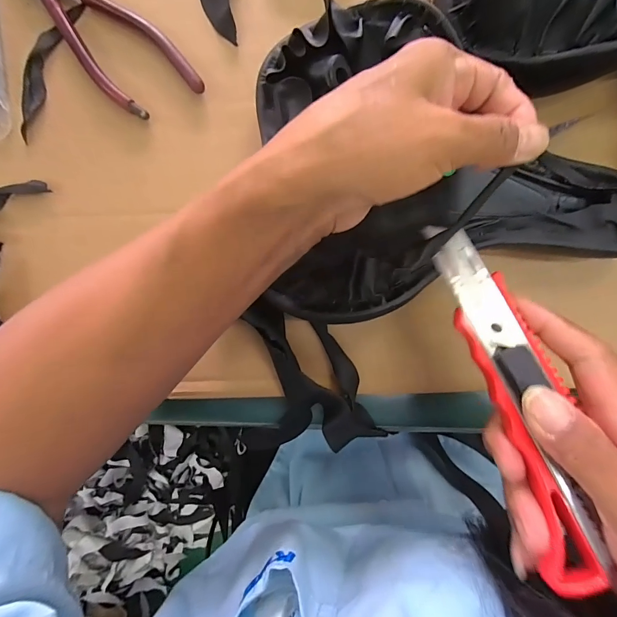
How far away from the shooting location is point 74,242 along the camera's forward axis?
244 mm

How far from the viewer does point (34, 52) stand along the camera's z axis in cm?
23.2

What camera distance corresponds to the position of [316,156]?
0.418 ft

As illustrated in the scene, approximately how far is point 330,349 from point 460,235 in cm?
10.6

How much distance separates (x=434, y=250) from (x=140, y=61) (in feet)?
0.778

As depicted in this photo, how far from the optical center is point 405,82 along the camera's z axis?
12.8 cm

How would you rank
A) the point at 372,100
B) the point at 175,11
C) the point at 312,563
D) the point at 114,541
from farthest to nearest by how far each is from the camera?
the point at 114,541 > the point at 175,11 > the point at 312,563 > the point at 372,100

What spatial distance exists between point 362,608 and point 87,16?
0.393 metres

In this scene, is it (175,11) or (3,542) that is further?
(175,11)

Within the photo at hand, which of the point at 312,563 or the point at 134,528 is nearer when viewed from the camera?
the point at 312,563

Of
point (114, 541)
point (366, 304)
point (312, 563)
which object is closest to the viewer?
point (366, 304)

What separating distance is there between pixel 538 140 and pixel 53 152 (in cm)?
29.4

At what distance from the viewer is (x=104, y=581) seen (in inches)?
37.78

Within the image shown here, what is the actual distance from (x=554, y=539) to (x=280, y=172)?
18.3cm

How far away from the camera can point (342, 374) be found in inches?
9.34

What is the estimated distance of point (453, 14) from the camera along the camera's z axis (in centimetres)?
19.2

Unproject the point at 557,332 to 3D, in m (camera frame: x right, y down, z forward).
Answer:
(0.113, 0.010, 0.164)

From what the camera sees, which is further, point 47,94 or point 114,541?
point 114,541

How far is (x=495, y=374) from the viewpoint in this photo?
0.556 ft

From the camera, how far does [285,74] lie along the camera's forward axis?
175mm

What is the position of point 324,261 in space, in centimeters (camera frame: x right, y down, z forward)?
(0.8, -2.6, 18.7)

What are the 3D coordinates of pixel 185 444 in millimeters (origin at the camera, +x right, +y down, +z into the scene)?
(-347, 376, 1009)

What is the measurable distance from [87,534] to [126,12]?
1140 millimetres
